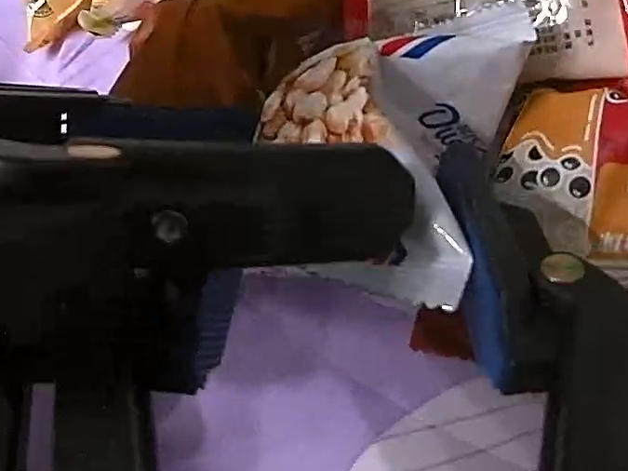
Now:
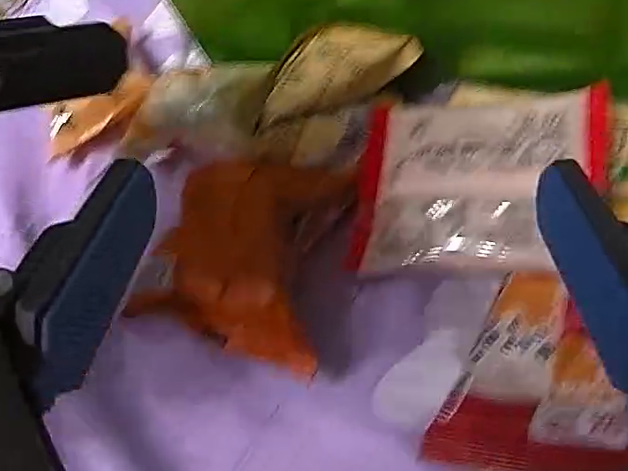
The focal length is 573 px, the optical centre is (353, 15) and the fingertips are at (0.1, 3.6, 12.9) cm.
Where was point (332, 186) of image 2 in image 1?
[302, 1]
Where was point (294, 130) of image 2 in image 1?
out of view
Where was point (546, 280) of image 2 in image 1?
[572, 90]
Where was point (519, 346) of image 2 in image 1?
[544, 181]
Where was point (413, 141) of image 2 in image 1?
out of view
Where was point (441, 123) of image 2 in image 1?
out of view
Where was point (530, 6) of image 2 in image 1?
out of view
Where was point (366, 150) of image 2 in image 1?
out of view
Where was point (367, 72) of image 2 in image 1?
out of view
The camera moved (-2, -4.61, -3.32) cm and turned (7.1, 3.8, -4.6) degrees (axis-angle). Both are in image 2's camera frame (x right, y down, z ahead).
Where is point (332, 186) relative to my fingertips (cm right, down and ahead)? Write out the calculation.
Match in image 1: (302, 1)
Lens distortion: small
Without the rotation = (302, 1) rotated by (-7.1, -3.8, 4.6) degrees = (262, 67)
Shift in y = 67 − 186 = -119 px
Pixels from centre = 67 − 15 = 52 px
Depth = (focal length × move down − pixels from centre × move ahead) / shift = (573 × (-4.61) − 52 × (-3.32)) / (-119) = (-2641.53 − (-172.64)) / (-119) = -2468.89 / (-119) = 20.7 cm
Right of the camera ≈ -0.8 cm
Down from the camera ≈ 6.4 cm
Offset = (right, down, depth) − fingertips = (-0.8, 6.4, 20.7) − (0.1, 3.6, 12.9) = (-0.9, 2.8, 7.8) cm
Would closing now pinch that exact spot? no
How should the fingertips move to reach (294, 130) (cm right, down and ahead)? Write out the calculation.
Match in image 1: out of view, so can't triangulate
Estimated depth ≈ 21.3 cm
Right of the camera = (x − centre x) × depth / focal length = (294 − 353) × 21.3 / 573 = -2.2 cm
Down from the camera = (y − centre y) × depth / focal length = (130 − 15) × 21.3 / 573 = 4.3 cm
Offset = (right, down, depth) − fingertips = (-2.2, 4.3, 21.3) − (0.1, 3.6, 12.9) = (-2.3, 0.7, 8.4) cm
Would closing now pinch that exact spot? no
